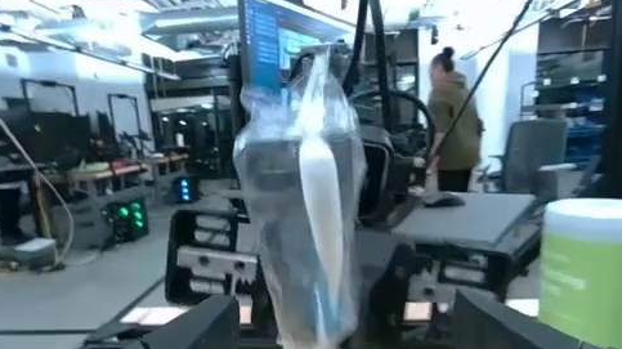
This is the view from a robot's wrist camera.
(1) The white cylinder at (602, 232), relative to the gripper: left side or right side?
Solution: Hmm, right.
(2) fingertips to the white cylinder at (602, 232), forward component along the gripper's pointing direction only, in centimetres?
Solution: About 29.6 cm, forward only.
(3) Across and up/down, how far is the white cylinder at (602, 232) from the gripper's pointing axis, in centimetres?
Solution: Go 28.8 cm right and 9.0 cm down.
